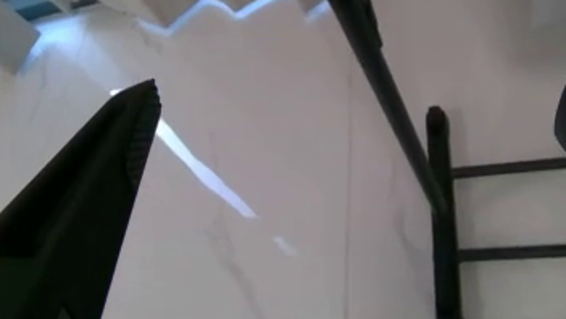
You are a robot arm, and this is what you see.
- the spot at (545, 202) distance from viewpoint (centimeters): 81.8
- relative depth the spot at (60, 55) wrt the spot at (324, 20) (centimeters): 31.9
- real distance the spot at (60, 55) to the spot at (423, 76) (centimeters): 102.8
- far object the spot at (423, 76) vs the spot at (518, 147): spot at (423, 76)
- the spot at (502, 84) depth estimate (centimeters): 93.6
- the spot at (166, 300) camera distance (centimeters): 101.4
